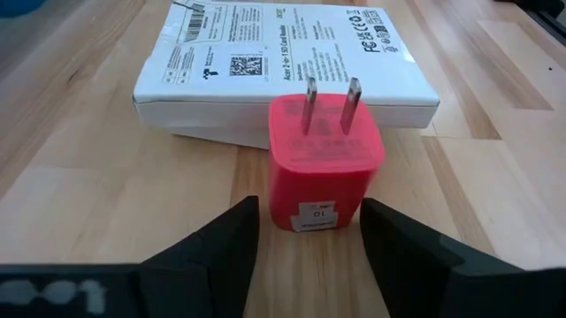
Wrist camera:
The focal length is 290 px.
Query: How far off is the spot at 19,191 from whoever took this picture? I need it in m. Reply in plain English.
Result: In this image, the depth of the spot at 19,191 is roughly 0.097 metres.
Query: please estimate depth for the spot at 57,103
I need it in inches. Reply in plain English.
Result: The depth of the spot at 57,103 is 4.8 inches.
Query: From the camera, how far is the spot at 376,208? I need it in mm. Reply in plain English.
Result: From the viewpoint of this photo, the spot at 376,208 is 89 millimetres away.
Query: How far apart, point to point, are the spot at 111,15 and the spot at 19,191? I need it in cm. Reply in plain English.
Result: The Euclidean distance from the spot at 111,15 to the spot at 19,191 measures 12.0 centimetres.
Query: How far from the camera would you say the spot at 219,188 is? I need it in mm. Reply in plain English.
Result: Seen from the camera, the spot at 219,188 lies at a depth of 105 millimetres.
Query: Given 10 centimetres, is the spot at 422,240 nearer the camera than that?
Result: Yes.
